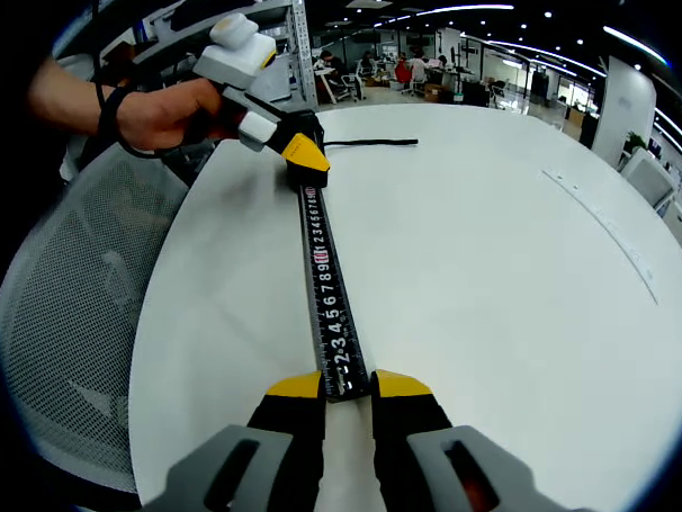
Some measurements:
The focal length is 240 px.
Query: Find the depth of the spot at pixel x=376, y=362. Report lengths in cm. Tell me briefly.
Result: Close to 13.2 centimetres.
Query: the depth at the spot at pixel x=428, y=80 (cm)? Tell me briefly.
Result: That's 384.9 centimetres.
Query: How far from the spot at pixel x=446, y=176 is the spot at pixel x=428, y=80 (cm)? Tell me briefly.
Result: They're about 541.0 centimetres apart.
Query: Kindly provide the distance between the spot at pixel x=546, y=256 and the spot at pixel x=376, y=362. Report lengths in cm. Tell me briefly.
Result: I get 19.0 centimetres.
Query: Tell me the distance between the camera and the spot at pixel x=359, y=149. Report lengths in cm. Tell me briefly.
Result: Estimated at 34.1 centimetres.
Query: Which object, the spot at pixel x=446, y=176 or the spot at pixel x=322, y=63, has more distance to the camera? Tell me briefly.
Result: That would be the spot at pixel x=322, y=63.
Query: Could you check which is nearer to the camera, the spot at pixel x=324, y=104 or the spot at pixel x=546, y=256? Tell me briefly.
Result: The spot at pixel x=546, y=256, I think.
